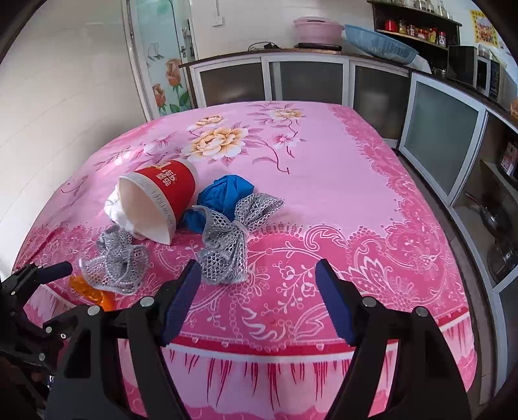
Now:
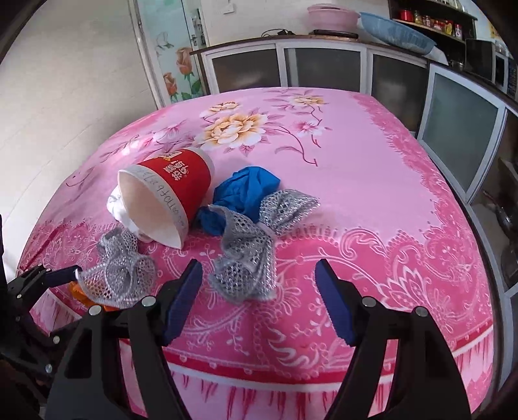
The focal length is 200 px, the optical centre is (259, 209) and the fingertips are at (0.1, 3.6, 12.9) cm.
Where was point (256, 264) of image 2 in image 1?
[231, 253]
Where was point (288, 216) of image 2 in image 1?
[257, 214]
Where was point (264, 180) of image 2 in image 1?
[239, 186]
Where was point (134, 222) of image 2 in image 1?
[130, 222]
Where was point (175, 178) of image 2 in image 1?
[165, 184]
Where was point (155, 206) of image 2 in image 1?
[149, 208]
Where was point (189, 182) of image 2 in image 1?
[177, 188]
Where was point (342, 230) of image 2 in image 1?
[306, 227]
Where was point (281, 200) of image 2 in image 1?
[253, 202]
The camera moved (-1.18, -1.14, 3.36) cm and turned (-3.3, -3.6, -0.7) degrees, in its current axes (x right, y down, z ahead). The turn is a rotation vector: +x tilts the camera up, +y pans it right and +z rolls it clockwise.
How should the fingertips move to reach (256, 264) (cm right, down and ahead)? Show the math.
Same point in image 1: (231, 253)
Lens distortion: small
With the camera's turn undone = (231, 253) rotated by (3.3, 3.6, 0.7) degrees = (243, 241)
Parallax in y = 241 − 264 = -23 px
Pixels from centre = 241 − 209 = 32 px
Depth = (focal length × move down − pixels from centre × move ahead) / parallax = (200 × (-1.14) − 32 × 3.36) / (-23) = (-228 − 107.52) / (-23) = -335.52 / (-23) = 14.6 cm
Right of the camera = (x − centre x) × depth / focal length = (256 − 259) × 14.6 / 200 = -0.2 cm
Down from the camera = (y − centre y) × depth / focal length = (264 − 209) × 14.6 / 200 = 4.0 cm
Offset = (right, down, depth) − fingertips = (-0.2, 4.0, 14.6) − (0.1, 3.6, 12.9) = (-0.3, 0.4, 1.7) cm
Between the fingers? no
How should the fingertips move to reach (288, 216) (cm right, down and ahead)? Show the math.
Same point in image 1: (257, 214)
Lens distortion: small
With the camera's turn undone = (257, 214) rotated by (3.3, 3.6, 0.7) degrees = (270, 203)
Parallax in x = 270 − 288 = -18 px
Pixels from centre = 270 − 259 = 11 px
Depth = (focal length × move right − pixels from centre × move ahead) / parallax = (200 × (-1.18) − 11 × 3.36) / (-18) = (-236 − 36.96) / (-18) = -272.96 / (-18) = 15.2 cm
Right of the camera = (x − centre x) × depth / focal length = (288 − 259) × 15.2 / 200 = 2.2 cm
Down from the camera = (y − centre y) × depth / focal length = (216 − 209) × 15.2 / 200 = 0.5 cm
Offset = (right, down, depth) − fingertips = (2.2, 0.5, 15.2) − (0.1, 3.6, 12.9) = (2.1, -3.1, 2.3) cm
Between the fingers? no
